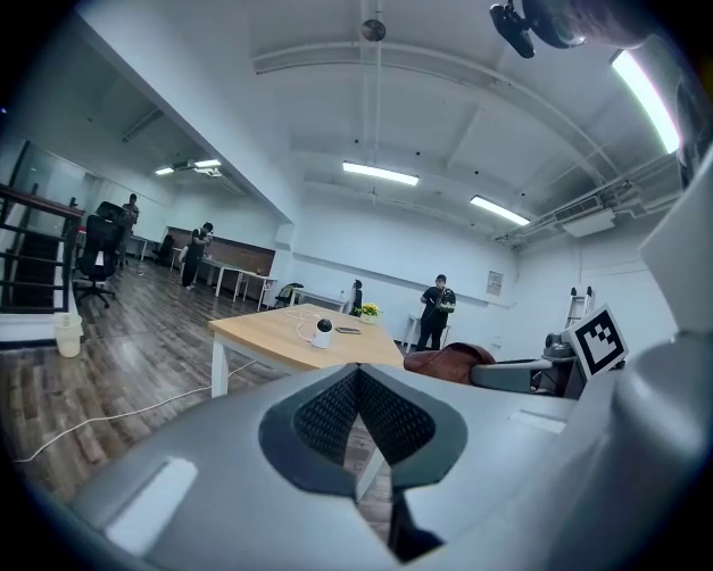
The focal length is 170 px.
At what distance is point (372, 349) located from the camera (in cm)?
81.1

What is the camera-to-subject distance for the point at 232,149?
1518 millimetres

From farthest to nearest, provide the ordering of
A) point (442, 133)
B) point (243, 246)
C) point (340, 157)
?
point (243, 246) → point (340, 157) → point (442, 133)

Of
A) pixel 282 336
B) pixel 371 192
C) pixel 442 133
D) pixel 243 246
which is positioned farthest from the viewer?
pixel 243 246

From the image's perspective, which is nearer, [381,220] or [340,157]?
[340,157]

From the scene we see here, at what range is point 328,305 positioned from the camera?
12.542 ft

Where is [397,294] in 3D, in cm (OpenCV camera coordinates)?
(91.6, 19.3, 377.6)

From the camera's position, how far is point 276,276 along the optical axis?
3830 mm

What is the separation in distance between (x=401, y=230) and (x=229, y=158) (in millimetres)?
3448

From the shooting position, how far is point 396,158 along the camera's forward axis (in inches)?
99.00

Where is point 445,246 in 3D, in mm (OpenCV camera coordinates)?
(2068, -911, 3681)

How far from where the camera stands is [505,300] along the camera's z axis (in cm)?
355.7

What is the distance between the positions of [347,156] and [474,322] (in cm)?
446.8

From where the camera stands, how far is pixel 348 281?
3867mm

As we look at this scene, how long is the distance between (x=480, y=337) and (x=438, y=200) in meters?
3.376

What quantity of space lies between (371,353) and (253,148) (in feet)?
9.619

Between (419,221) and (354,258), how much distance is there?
176.5 centimetres

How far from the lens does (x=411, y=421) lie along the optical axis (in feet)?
0.215

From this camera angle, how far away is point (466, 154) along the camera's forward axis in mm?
2062

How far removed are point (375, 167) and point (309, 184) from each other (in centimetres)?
207.4

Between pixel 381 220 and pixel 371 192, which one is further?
pixel 381 220

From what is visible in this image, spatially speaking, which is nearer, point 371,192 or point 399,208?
point 371,192

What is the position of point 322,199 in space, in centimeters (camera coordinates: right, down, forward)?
(-83.5, -209.7, 387.8)
